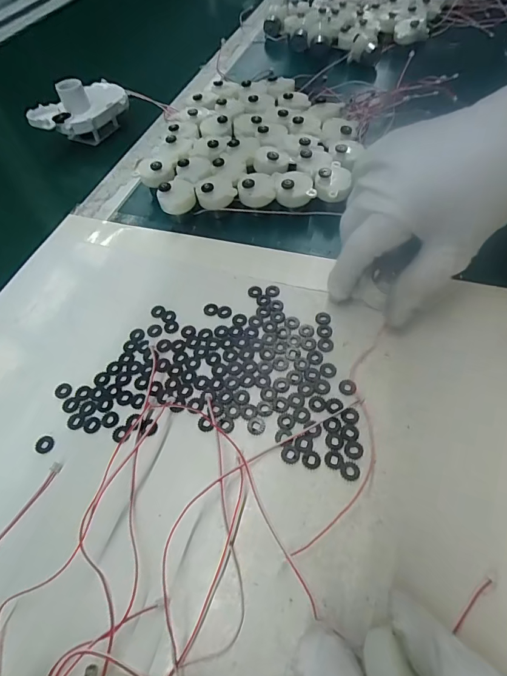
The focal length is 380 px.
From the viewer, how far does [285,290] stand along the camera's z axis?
287mm

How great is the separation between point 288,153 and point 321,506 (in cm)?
29.8

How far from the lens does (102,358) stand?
0.263 meters

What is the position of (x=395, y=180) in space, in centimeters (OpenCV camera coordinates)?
(8.2, -9.1, 21.7)

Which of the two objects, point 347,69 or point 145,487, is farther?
point 347,69

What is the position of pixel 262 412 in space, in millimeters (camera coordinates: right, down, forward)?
(5, 46, 234)

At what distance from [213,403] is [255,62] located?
0.522 meters

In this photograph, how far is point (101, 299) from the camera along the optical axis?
293 mm

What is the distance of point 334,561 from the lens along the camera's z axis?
0.622 feet

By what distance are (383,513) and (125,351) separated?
0.192 meters

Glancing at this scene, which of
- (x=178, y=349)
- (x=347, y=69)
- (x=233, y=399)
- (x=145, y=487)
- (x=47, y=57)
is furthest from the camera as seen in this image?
(x=47, y=57)

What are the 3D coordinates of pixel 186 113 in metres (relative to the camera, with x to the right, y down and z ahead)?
(-0.070, -0.233, 0.391)

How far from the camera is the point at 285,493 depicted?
20.8 centimetres

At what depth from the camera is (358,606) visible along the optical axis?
17.7cm

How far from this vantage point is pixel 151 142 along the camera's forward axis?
0.417 meters

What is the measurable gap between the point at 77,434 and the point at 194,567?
107mm

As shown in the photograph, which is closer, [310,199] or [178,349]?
[178,349]

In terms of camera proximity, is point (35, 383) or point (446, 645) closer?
point (446, 645)

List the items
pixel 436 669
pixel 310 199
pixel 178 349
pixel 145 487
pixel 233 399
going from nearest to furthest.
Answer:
pixel 436 669
pixel 145 487
pixel 233 399
pixel 178 349
pixel 310 199

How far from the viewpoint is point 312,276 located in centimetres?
29.4

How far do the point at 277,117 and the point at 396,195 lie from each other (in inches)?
8.77

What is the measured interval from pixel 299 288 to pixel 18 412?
213 millimetres

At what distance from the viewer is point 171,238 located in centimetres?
33.2
